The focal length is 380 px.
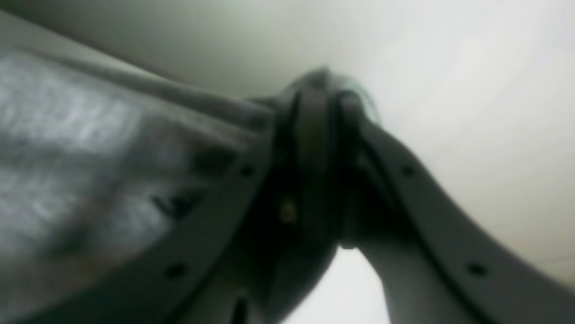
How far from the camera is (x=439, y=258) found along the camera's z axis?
0.06 m

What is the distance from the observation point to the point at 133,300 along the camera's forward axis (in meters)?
0.06

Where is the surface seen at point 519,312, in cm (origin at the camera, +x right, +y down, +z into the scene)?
(3.1, 2.0, 4.8)

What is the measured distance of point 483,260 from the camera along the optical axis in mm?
58

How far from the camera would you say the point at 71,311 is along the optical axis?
0.05 m

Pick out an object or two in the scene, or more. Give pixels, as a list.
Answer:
- T-shirt (27, 162)

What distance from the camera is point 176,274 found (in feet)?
0.20

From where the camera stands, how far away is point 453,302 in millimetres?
56

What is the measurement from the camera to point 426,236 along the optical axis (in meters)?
0.06

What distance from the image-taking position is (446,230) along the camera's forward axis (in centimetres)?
6.5
